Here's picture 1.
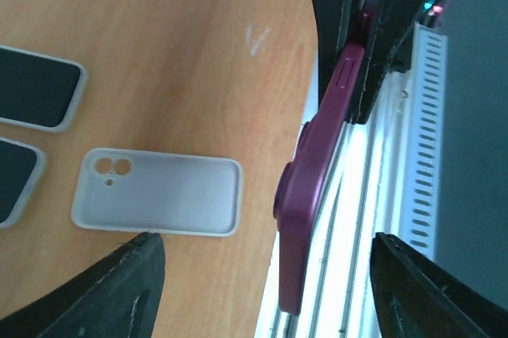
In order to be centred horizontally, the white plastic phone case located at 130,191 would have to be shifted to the right.
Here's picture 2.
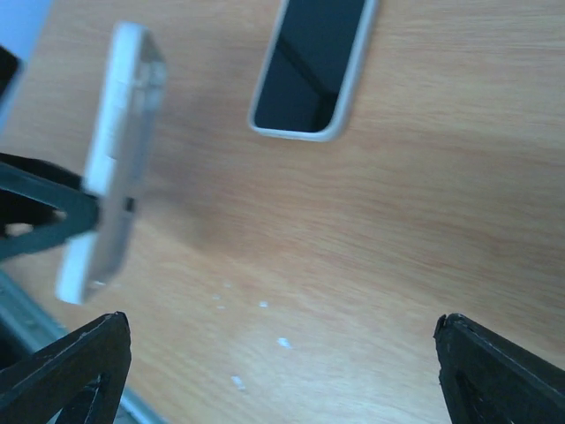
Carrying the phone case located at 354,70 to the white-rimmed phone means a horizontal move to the left in the frame.
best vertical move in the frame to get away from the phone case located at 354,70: down
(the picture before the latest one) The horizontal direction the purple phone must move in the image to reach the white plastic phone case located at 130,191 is left.
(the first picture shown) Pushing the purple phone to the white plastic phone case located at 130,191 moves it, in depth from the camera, farther
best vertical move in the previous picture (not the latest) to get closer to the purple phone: up
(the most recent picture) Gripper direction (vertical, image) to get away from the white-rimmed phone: down.
